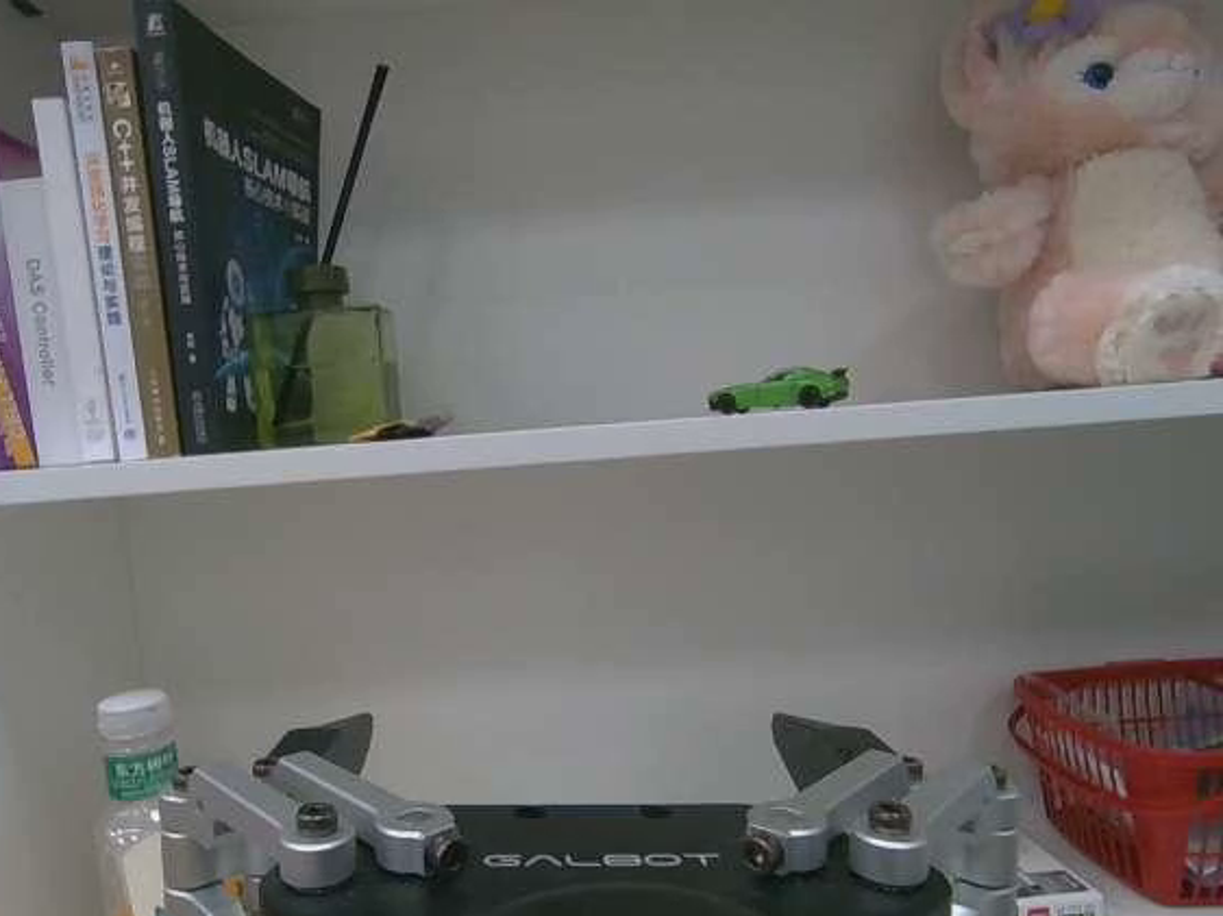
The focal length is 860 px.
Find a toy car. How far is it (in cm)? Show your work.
Position in the image: (780, 390)
Opposite edges: (707, 396), (850, 384)
Size in the image = sqrt((850 - 707)^2 + (396 - 384)^2) = 144 px
True size ≈ 8.3 cm
Depth = focal length * true size / size in the image = 860 * 8.3 / 144 = 49.6 cm
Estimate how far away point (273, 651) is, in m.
0.72
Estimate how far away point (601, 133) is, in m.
0.66
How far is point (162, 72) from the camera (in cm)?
48.2
